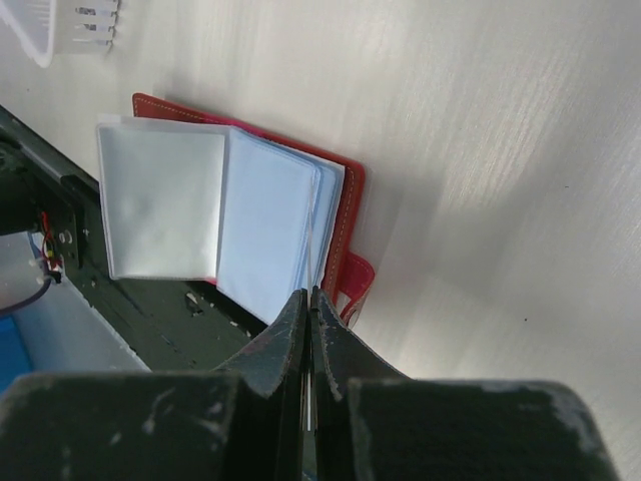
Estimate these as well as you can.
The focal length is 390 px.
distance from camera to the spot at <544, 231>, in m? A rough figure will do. approximately 0.13 meters
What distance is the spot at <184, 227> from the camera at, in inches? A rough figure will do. approximately 8 inches
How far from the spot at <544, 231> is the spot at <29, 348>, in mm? approximately 762 millimeters
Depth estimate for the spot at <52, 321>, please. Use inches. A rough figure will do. approximately 20 inches
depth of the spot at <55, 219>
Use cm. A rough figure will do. approximately 38 centimeters
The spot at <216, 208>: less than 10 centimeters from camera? no
